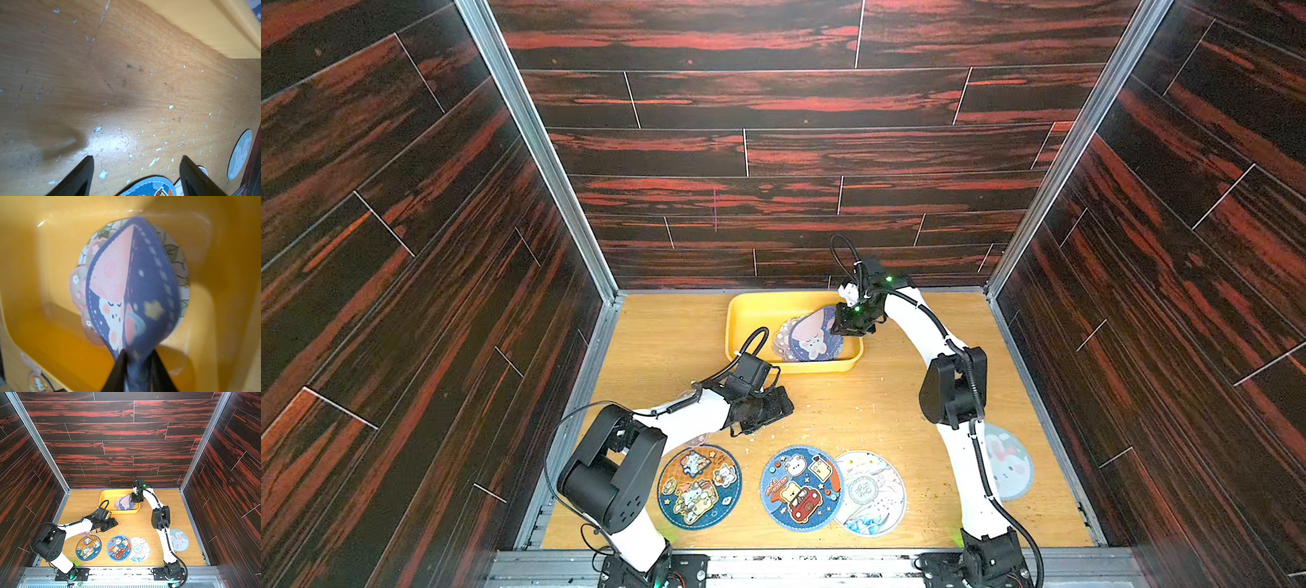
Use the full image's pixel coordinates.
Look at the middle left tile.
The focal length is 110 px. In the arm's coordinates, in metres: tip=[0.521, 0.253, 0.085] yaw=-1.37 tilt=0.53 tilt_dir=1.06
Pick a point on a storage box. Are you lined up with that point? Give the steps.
Storage box: pixel (25, 261)
Spot straight below the gripper: (134, 355)
Offset right in the picture: about -0.252 m
Offset up in the picture: about 0.089 m
Picture right, in the arm's axes = (cos(yaw), sin(yaw)) = (cos(-1.37), sin(-1.37)) = (0.199, -0.980)
Picture up, in the arm's axes = (-sin(yaw), cos(yaw)) = (0.980, 0.199)
Move = offset right * picture right + offset up * picture up = -0.252 * (0.199, -0.980) + 0.089 * (0.980, 0.199) = (0.037, 0.265) m
Target = tip + move = (0.521, 0.253) + (0.037, 0.265) = (0.558, 0.518) m
Length of the move = sqrt(0.037^2 + 0.265^2) = 0.268 m
Lined up (within 0.02 m)? 0.268 >= 0.02, so no
